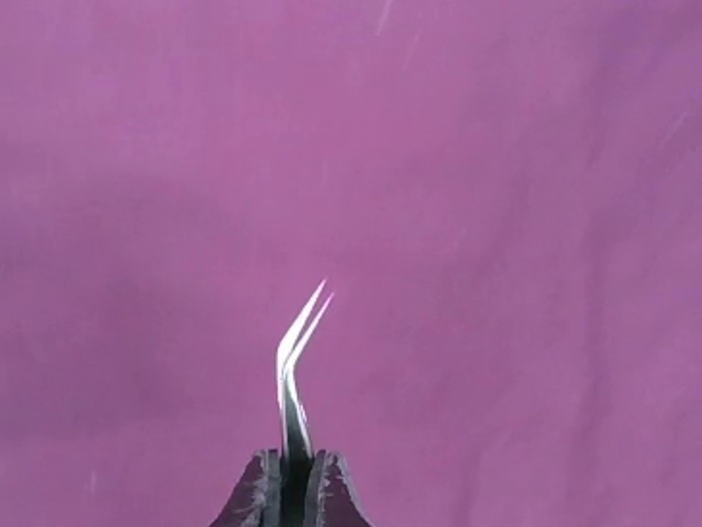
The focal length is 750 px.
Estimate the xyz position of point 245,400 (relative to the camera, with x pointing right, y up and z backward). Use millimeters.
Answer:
(-32, -42, -226)

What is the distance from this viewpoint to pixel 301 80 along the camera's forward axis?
21.3 centimetres

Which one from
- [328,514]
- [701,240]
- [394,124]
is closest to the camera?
[328,514]

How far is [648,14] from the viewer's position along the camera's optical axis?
0.764 feet

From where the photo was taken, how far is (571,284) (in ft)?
0.800

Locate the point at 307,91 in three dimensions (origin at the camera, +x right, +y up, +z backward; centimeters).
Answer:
(-1.2, 4.7, -21.4)

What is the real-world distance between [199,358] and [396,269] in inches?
2.54

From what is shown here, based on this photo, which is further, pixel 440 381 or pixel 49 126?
pixel 440 381

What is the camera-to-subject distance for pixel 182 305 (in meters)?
0.216

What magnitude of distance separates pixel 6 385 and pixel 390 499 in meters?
0.124

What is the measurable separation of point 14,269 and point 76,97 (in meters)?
0.049

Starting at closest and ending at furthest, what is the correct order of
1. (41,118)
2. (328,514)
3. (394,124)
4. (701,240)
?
(328,514) < (41,118) < (394,124) < (701,240)

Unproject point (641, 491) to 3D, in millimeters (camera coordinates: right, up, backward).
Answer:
(106, -83, -266)

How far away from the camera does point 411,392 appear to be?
23.8 cm

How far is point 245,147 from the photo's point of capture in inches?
8.36

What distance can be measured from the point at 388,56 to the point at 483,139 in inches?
1.46

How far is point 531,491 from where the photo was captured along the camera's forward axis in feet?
0.837

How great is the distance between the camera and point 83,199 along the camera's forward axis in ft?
0.673

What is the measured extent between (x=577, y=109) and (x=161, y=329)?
0.141 metres

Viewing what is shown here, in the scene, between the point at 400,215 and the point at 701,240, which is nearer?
the point at 400,215

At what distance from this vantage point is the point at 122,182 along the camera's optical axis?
207 millimetres

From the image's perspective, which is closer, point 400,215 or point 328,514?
point 328,514

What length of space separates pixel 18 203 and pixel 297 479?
4.76 inches
